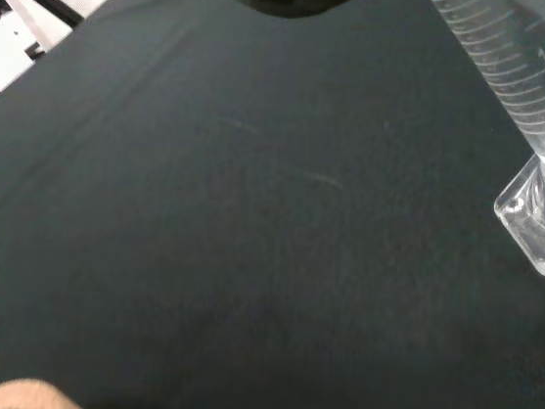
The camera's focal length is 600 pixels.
[request] Measure how much further back point (490,204) is relative to point (407,380).
A) 37 mm
B) 55 mm
[reply] A)
[request] What's the depth of point (119,53) in this frame?
A) 547 mm
B) 331 mm
C) 121 mm
D) 200 mm
[reply] A)
[request] Checking: how far is point (197,349) from my camera right now?
A) 222 mm
B) 132 mm
C) 374 mm
[reply] A)
[request] What is the distance between the camera and point (278,299)?
A) 135 mm
B) 222 mm
C) 82 mm
D) 49 mm
[reply] B)
[request] I need to know which is nearer the camera, point (74,123) or point (8,96).
A) point (74,123)
B) point (8,96)
[reply] A)
[request] Based on this photo, what's the distance between point (490,204) and point (119,53)?
A) 822 mm
B) 421 mm
[reply] B)
[request] distance from point (8,96) to point (407,380)?
A) 1410 mm
B) 561 mm
C) 890 mm
[reply] B)
